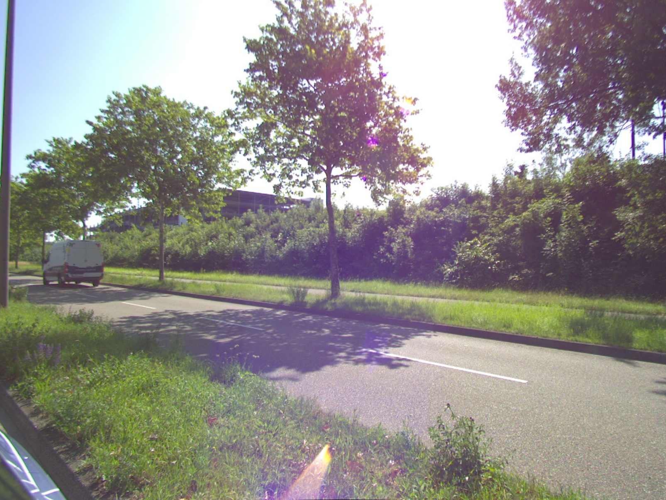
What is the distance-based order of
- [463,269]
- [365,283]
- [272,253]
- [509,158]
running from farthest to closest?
1. [272,253]
2. [509,158]
3. [365,283]
4. [463,269]

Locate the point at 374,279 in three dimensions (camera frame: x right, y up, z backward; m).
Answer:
(2.70, -1.88, -26.96)

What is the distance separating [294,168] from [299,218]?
24.6 m

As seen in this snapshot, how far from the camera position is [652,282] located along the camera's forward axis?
16585mm

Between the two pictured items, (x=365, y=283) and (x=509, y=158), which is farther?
(x=509, y=158)

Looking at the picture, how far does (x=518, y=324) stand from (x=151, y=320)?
30.3 feet

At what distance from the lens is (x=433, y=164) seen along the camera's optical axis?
45.8ft

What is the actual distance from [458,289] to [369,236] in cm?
984

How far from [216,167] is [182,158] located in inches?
77.5

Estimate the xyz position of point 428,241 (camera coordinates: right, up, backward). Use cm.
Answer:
(633, 59, -2738)

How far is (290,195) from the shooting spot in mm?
17452

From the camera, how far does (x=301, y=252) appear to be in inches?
1232

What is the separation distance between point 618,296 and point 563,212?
22.2 ft

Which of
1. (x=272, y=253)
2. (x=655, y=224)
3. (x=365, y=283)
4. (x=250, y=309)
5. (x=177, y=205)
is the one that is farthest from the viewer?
(x=272, y=253)

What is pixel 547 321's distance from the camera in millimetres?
9211

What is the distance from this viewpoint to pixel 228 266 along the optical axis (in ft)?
129

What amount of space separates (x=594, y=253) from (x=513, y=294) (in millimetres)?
4338

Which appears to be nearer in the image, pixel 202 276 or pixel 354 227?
pixel 354 227

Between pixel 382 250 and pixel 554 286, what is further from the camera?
pixel 382 250

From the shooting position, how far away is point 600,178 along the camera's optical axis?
71.0 ft

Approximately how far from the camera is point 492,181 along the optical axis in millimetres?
28635

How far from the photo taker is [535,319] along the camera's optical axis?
9.33 metres

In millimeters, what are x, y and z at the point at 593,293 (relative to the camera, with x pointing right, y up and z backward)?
(11427, -1870, -17871)
